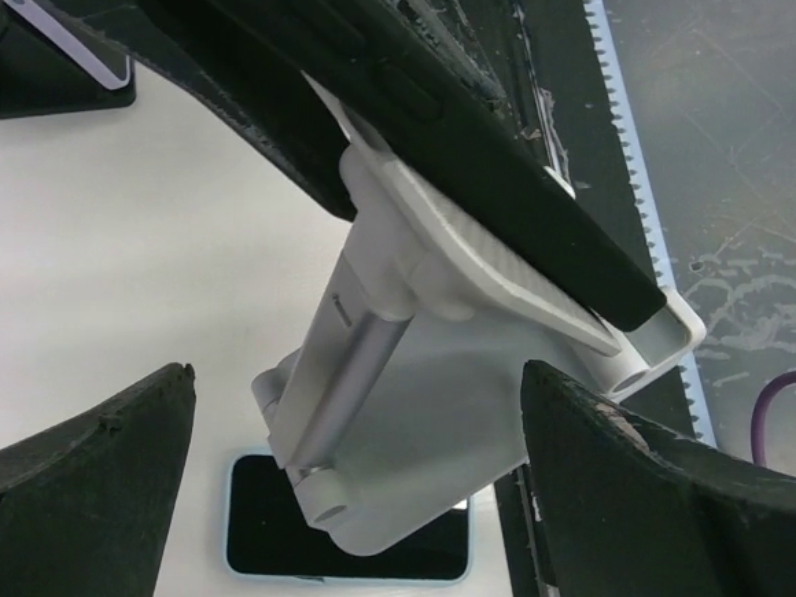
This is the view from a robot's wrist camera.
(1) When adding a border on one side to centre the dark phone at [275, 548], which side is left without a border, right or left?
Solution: right
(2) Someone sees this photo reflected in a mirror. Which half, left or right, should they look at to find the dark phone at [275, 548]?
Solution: right
